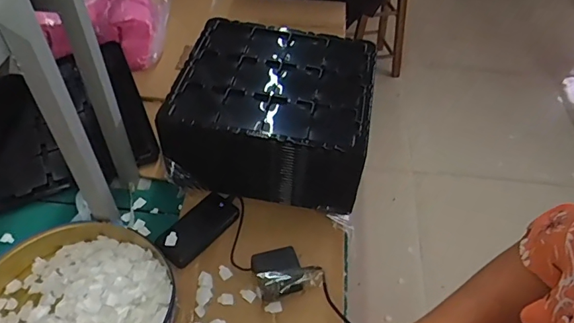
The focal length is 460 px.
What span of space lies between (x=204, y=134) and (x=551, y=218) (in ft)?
1.845

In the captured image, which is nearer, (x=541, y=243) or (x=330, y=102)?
(x=541, y=243)

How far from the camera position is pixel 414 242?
170.5 cm

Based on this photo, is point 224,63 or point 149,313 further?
point 224,63

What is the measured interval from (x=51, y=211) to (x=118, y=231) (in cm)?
17.2

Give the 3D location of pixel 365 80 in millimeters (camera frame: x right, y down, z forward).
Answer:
(151, -156, 897)

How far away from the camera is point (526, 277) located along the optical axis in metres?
0.427

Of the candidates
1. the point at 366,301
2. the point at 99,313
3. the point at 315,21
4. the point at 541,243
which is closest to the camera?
the point at 541,243

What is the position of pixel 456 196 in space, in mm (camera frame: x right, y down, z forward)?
(670, 138, 1838)

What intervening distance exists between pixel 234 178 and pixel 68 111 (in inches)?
13.77

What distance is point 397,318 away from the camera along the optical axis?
1583 mm

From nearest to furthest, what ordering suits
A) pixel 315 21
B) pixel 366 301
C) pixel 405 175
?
1. pixel 315 21
2. pixel 366 301
3. pixel 405 175

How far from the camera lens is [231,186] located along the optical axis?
2.976 feet

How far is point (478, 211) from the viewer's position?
1.814 m

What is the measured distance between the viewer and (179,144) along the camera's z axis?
84.9 cm

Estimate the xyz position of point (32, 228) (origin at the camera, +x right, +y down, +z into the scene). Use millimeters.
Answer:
(-484, 127, 873)

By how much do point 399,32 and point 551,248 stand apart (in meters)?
1.954

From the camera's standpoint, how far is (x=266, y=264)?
0.794m

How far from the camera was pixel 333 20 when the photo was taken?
137.2 cm

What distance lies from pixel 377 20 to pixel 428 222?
103.8 centimetres

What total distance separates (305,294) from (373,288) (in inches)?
35.72

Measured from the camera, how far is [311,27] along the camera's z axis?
1418 mm

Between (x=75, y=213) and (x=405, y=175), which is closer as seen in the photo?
(x=75, y=213)
